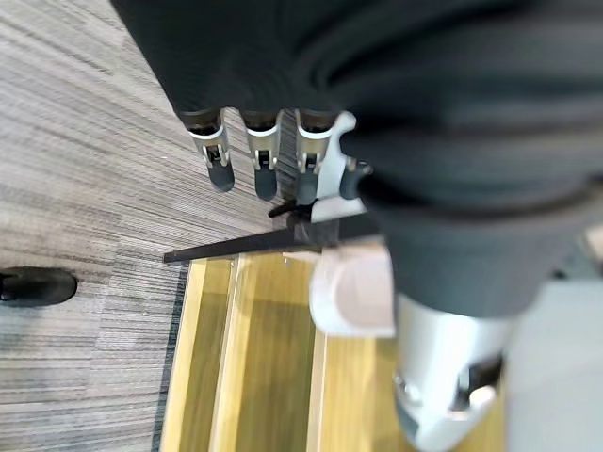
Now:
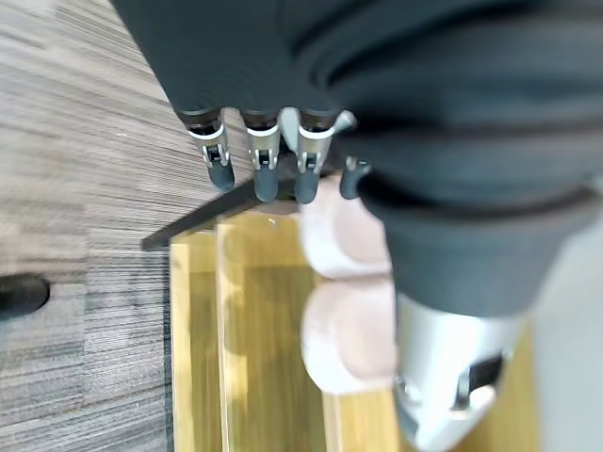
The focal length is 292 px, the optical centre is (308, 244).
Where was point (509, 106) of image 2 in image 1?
on the gripper
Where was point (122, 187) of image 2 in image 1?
[157, 204]
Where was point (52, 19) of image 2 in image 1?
[121, 49]
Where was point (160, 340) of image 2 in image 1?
[163, 349]
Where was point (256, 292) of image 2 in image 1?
[261, 322]
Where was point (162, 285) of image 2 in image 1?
[175, 298]
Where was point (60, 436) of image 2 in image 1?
[57, 423]
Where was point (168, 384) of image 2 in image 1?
[162, 393]
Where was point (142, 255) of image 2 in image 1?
[162, 267]
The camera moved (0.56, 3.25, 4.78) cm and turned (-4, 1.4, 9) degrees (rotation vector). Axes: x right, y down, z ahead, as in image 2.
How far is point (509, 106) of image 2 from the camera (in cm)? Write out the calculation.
In image 1: it moves with the camera, so can't triangulate
Depth by eye ≈ 3.9 cm
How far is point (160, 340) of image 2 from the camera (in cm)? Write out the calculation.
In image 1: (163, 349)
Lens distortion: small
Without the rotation = (163, 349) rotated by (4, -1.4, -9) degrees = (174, 349)
Disparity in x = 174 − 160 = 14 px
Pixels from centre = 174 − 308 = -134 px
Depth = (focal length × move right − pixels from centre × move ahead) ÷ disparity = (292 × 0.56 − (-134) × 4.78) ÷ 14 = (163.52 − (-640.52)) ÷ 14 = 804.04 ÷ 14 = 57.4 cm
